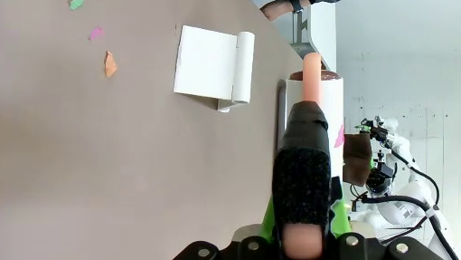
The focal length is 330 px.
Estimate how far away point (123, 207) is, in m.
0.343
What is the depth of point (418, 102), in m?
3.719
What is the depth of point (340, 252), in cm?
9.3
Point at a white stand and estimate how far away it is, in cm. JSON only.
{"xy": [213, 69], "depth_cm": 47.3}
